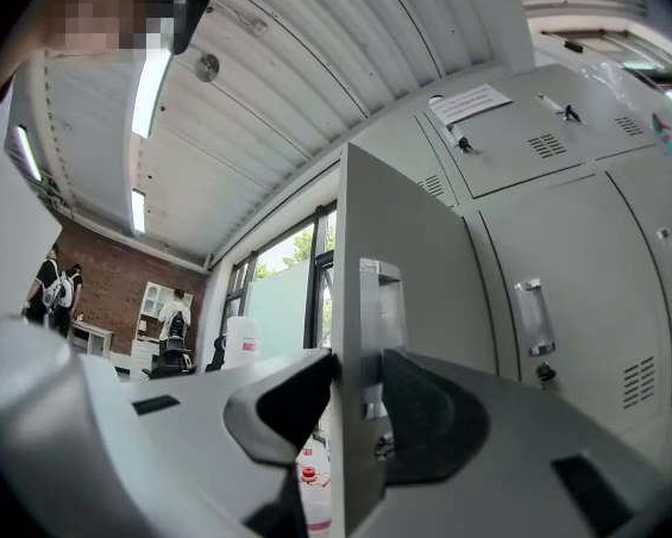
what depth is pixel x=194, y=283 at
1: 18.8 ft 2: 11.7 ft 3: 7.2 ft
2
What's the distance to pixel x=265, y=141 from the camera position?
1: 1.3 ft 2: 2.6 ft 3: 9.9 ft 4: 5.0 ft
4
At what distance from the camera does pixel x=257, y=146 appear?
1: 5.2 ft 2: 3.3 ft 3: 1.3 ft 4: 2.1 ft
1
Depth to pixel x=269, y=348, please.
1: 6.4 ft 2: 3.0 ft
1
In three-dimensional space, how far apart are pixel x=194, y=283 and pixel x=495, y=126?
1: 16.1 ft 2: 10.7 ft
1
What's the depth to pixel x=311, y=183?
1: 5.8 ft 2: 9.1 ft 3: 3.6 ft 4: 2.3 ft
1
